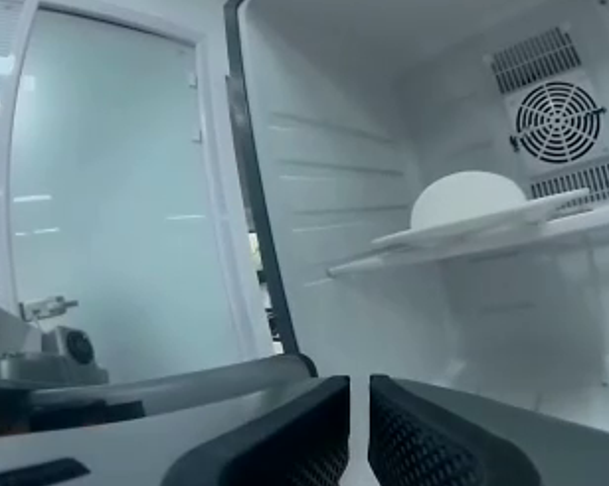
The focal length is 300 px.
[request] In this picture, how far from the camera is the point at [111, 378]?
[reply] 102.8 cm
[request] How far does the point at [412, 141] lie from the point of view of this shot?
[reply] 32.3 cm
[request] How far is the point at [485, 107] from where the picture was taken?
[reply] 25.7 cm
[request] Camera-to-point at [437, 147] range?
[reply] 30.3 cm
